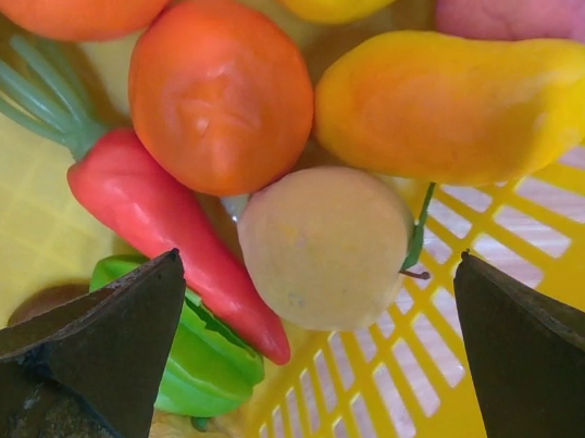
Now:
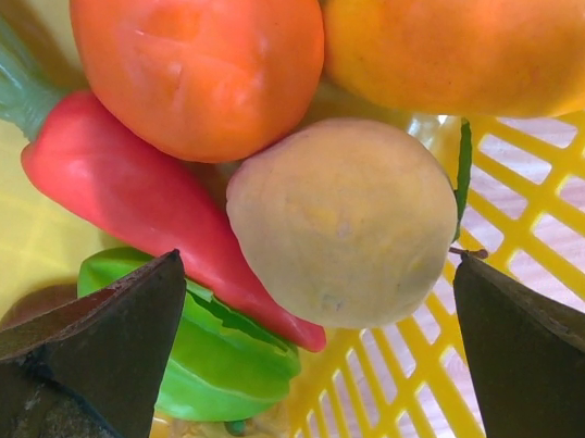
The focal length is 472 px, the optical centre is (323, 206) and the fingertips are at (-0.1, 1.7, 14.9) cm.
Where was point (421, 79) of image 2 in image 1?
[377, 148]
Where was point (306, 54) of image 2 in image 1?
[298, 122]
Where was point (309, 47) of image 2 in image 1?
[301, 117]
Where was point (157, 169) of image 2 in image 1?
[175, 194]
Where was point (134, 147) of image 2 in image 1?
[160, 175]
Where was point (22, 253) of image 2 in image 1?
[40, 251]
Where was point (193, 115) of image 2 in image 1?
[210, 157]
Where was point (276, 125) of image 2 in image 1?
[272, 170]
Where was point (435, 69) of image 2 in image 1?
[387, 142]
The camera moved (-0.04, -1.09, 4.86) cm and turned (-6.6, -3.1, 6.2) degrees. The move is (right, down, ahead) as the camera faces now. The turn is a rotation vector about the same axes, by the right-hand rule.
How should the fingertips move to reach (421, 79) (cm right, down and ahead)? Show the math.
Match in image 1: (377, 148)
Lens distortion: small
Without the rotation = (377, 148) rotated by (6.6, 3.1, -6.2) degrees = (395, 84)
Shift in x = 395 - 421 = -26 px
Pixels from centre = 395 - 323 = 72 px
Depth = (focal length · move right - pixels from centre · move ahead) / shift = (472 · (-0.04) - 72 · 4.86) / (-26) = (-18.88 - 349.92) / (-26) = -368.8 / (-26) = 14.2 cm
Right of the camera = (x - centre x) · depth / focal length = (421 - 323) · 14.2 / 472 = 2.9 cm
Down from the camera = (y - centre y) · depth / focal length = (79 - 206) · 14.2 / 472 = -3.8 cm
From the fingertips = (right, down, depth) - fingertips = (2.9, -3.8, 14.2) - (-0.1, 1.7, 14.9) = (3.0, -5.5, -0.7) cm
Would the fingertips close on that exact spot? no
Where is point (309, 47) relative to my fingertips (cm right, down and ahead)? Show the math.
Match in image 1: (301, 117)
Lens distortion: small
Without the rotation = (301, 117) rotated by (6.6, 3.1, -6.2) degrees = (314, 61)
Shift in y = 61 - 47 = 14 px
Pixels from centre = 61 - 206 = -145 px
Depth = (focal length · move down - pixels from centre · move ahead) / shift = (472 · (-1.09) - (-145) · 4.86) / 14 = (-514.48 - (-704.7)) / 14 = 190.22 / 14 = 13.6 cm
Right of the camera = (x - centre x) · depth / focal length = (309 - 323) · 13.6 / 472 = -0.4 cm
Down from the camera = (y - centre y) · depth / focal length = (47 - 206) · 13.6 / 472 = -4.6 cm
From the fingertips = (right, down, depth) - fingertips = (-0.4, -4.6, 13.6) - (-0.1, 1.7, 14.9) = (-0.3, -6.3, -1.3) cm
Would the fingertips close on that exact spot? no
